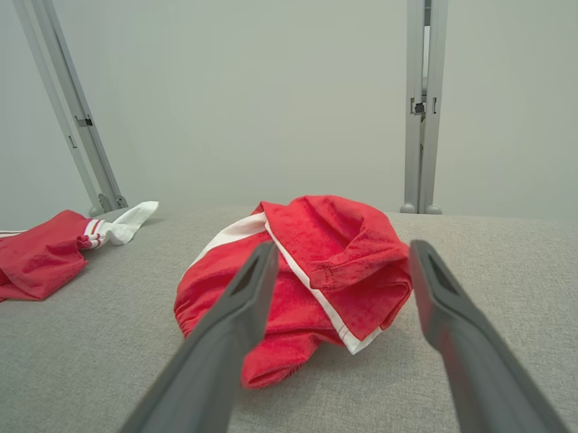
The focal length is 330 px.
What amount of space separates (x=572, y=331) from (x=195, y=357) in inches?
12.61

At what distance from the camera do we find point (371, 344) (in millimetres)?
274

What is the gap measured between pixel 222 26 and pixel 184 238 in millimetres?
601

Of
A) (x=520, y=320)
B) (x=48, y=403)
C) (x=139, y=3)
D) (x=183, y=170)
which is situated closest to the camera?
(x=520, y=320)

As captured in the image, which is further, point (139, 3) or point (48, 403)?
point (139, 3)

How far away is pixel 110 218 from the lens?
672 millimetres

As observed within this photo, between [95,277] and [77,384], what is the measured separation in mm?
170

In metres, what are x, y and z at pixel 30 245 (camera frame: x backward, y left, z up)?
(-0.488, 0.349, -0.040)

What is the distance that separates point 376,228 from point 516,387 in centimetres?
16.1

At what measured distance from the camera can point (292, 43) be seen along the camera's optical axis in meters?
0.798

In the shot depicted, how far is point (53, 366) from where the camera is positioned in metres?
0.325

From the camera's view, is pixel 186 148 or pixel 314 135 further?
pixel 186 148

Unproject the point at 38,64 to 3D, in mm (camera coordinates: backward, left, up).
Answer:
(-940, 654, 399)

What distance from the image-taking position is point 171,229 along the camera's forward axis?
55.0 centimetres

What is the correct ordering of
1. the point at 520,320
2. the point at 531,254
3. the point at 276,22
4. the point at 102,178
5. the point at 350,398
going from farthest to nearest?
the point at 102,178 → the point at 276,22 → the point at 531,254 → the point at 520,320 → the point at 350,398

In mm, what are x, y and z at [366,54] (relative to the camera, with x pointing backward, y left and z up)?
(-743, -175, 367)

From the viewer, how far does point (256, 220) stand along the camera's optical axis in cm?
33.1

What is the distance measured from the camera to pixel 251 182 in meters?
1.007

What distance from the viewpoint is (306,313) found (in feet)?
0.825

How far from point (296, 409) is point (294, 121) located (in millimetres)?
746

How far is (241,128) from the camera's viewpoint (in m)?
0.945

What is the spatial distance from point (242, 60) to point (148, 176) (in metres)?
0.517

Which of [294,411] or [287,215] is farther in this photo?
[287,215]
